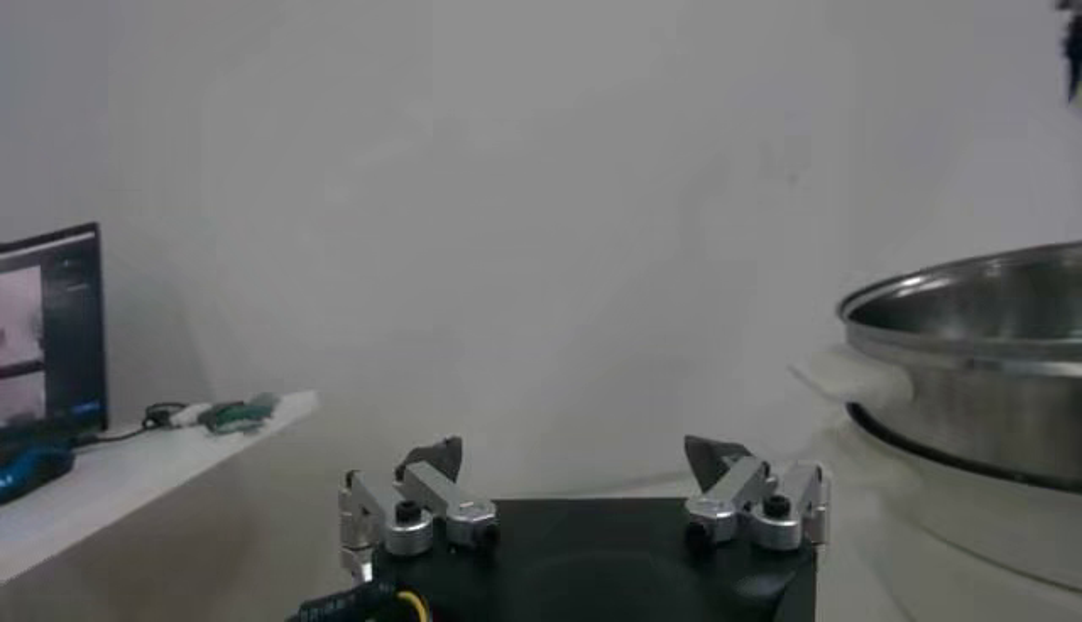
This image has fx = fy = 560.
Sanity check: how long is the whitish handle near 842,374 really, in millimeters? About 70 mm, I think.
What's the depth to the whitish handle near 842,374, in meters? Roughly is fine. Its depth is about 0.34 m.
